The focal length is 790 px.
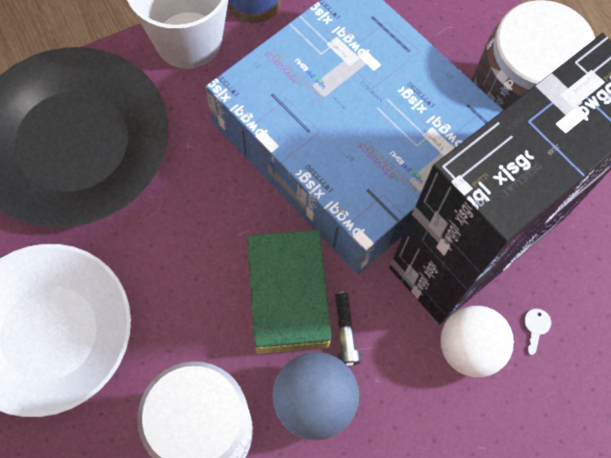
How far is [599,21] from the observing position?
67.80 inches

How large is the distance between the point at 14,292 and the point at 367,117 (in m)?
0.33

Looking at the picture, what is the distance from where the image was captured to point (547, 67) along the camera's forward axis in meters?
0.63

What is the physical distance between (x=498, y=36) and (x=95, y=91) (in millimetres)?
362

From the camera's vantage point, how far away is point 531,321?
2.192ft

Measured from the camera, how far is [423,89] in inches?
26.37

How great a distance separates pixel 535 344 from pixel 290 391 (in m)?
0.22

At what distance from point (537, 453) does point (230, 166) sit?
354 millimetres

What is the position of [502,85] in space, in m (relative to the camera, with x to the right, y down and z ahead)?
(0.161, -0.118, 0.651)

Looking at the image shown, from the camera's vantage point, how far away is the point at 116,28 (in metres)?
1.68

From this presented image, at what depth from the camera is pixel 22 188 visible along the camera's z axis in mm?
691

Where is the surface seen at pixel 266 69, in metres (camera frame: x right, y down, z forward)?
(-0.033, -0.135, 0.672)

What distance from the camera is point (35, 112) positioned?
72.2 cm

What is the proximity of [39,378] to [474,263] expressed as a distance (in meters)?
0.36

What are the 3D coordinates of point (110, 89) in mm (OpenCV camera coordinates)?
(-180, -129, 728)

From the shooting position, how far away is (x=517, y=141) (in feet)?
1.61

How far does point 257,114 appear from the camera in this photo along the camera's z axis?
657mm
